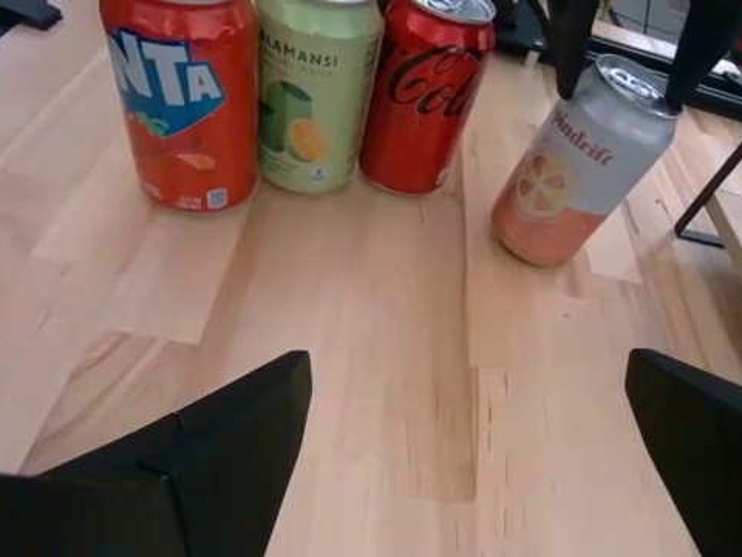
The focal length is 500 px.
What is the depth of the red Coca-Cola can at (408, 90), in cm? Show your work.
Physical size: about 5.8 cm
Endpoints: (374, 84), (471, 102)
Apparent size = sqrt((471 - 374)^2 + (102 - 84)^2) = 99 px
Depth = focal length * physical size / apparent size = 500 * 5.8 / 99 = 29.3 cm
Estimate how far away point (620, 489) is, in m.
0.25
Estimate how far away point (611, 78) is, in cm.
26.3
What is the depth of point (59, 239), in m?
0.26
